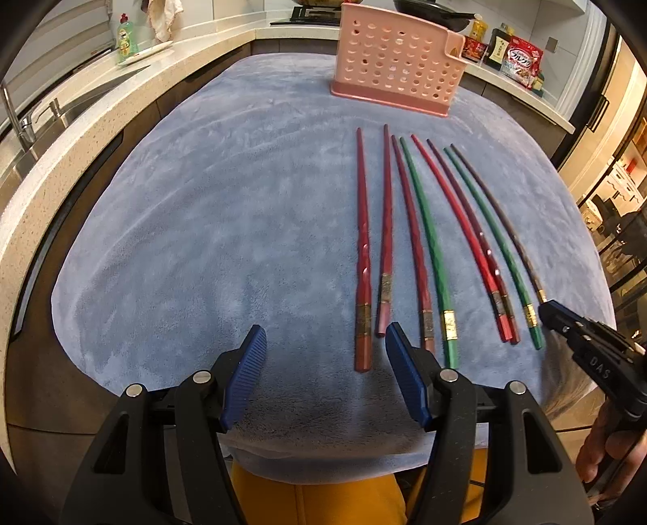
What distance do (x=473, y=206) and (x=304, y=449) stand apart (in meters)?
0.243

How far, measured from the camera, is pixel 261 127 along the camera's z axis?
0.769 feet

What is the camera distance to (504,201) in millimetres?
221

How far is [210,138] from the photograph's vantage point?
22.1 centimetres

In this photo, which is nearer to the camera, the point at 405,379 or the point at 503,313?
the point at 405,379

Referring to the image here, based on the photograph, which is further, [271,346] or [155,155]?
[155,155]

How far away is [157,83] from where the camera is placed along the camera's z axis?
245 mm

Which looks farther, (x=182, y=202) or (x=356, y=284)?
(x=182, y=202)

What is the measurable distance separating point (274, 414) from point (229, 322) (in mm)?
59

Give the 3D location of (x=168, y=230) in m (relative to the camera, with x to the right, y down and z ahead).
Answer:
(-0.118, -0.024, 0.161)

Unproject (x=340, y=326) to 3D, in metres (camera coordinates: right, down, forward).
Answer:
(0.009, 0.037, 0.140)

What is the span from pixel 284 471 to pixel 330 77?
0.498 metres

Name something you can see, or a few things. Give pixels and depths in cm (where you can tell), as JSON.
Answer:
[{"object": "pink perforated plastic utensil holder", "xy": [398, 67], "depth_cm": 24.5}, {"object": "gold band", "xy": [449, 325]}, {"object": "blue-grey fleece cloth", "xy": [201, 225], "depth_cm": 16.5}, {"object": "dark red twisted chopstick", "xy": [362, 258], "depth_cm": 16.2}]

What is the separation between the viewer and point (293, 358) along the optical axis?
129mm

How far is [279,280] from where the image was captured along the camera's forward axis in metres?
0.151

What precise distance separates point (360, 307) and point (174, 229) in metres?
0.144

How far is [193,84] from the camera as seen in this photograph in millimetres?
353

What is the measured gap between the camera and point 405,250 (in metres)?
0.172
